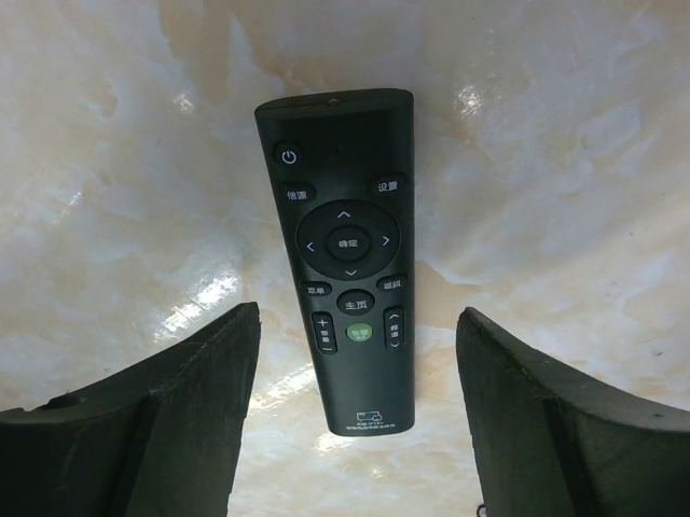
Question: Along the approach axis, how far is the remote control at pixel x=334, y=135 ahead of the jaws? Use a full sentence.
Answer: Moving straight along its axis, the tool tip reaches the level of the remote control at pixel x=334, y=135 after 16 mm.

